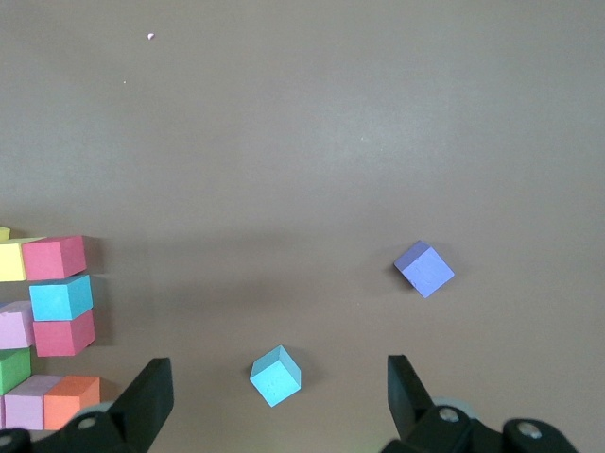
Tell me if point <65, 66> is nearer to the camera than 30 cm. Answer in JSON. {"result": false}
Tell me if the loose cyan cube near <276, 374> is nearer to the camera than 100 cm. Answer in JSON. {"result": true}
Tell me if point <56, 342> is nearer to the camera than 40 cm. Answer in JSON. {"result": false}
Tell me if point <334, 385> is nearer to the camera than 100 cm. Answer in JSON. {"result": true}
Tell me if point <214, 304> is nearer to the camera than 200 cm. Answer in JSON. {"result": true}
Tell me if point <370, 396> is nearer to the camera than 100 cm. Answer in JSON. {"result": true}
